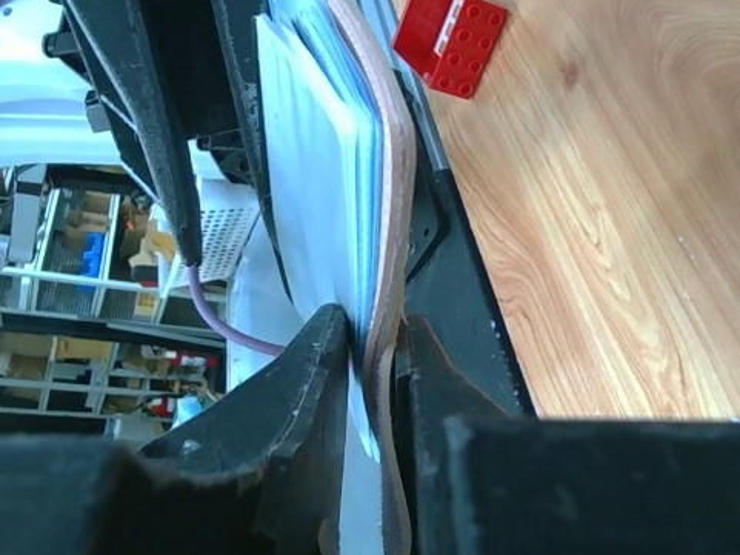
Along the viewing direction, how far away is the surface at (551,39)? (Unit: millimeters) 369mm.
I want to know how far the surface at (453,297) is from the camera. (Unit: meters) 0.430m.
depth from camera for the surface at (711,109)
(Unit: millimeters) 260mm.
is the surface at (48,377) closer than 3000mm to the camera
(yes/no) No.
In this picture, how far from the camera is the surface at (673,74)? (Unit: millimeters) 282mm.
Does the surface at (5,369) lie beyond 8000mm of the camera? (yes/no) No.
